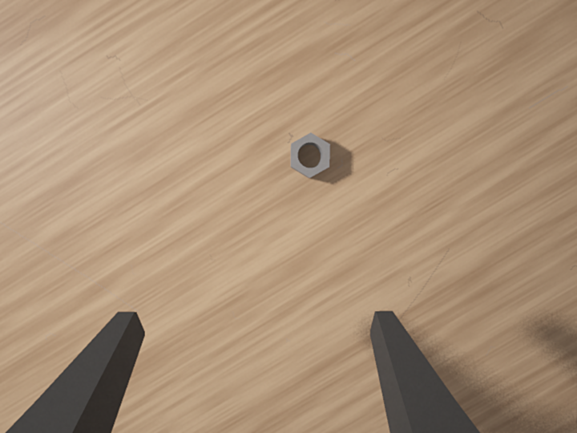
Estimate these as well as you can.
which farther the point at 562,385 vs the nut near 315,143: The point at 562,385.
depth to the point at 98,323: 18.0 centimeters.
the point at 211,5 depth estimate: 16.6 centimeters.
the point at 253,144 camera depth: 17.3 centimeters.
the point at 123,236 camera distance: 17.6 centimeters.
